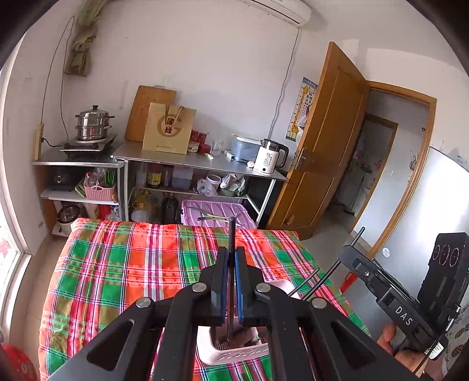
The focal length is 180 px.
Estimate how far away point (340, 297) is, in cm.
42.1
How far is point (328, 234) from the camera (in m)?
2.326
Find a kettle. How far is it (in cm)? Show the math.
Location: (266, 164)
Edges: (267, 174), (276, 141)
Size in pixels = √((276 − 267)² + (174 − 141)²) = 34 px
Real size ≈ 23.4 cm
Distance from the camera = focal length × real size / size in pixels = 180 × 23.4 / 34 = 123.9 cm
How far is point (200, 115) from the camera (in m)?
1.298
